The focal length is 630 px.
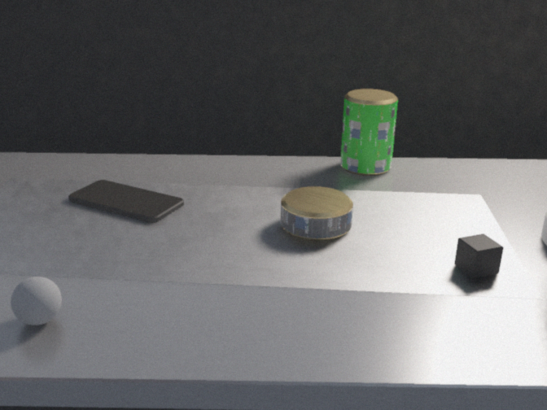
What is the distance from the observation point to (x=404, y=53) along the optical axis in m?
1.112

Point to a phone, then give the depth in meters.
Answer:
[127, 201], 0.796 meters

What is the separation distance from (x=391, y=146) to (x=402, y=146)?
0.288m

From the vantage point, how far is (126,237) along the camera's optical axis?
723 millimetres

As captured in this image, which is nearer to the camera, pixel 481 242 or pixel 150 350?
pixel 150 350

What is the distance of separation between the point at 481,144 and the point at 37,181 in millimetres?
781

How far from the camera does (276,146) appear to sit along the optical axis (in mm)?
1183

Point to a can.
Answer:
[316,213]

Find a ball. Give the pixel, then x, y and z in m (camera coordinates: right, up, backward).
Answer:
(36, 300), at (-0.204, -0.082, -0.544)

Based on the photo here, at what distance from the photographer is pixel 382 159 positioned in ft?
2.955

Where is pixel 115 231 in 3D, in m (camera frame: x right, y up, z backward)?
(-0.184, -0.031, -0.737)

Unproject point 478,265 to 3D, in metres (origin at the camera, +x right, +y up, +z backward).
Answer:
(0.208, -0.061, -0.645)

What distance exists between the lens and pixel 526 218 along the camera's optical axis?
787 millimetres

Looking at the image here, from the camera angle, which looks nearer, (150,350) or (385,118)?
(150,350)

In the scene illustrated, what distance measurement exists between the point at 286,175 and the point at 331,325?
37.0cm

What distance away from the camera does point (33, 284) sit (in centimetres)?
55.0

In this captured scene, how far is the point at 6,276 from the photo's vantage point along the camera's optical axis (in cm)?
64.3

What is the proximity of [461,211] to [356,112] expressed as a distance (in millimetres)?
196

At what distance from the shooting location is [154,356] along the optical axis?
1.733ft
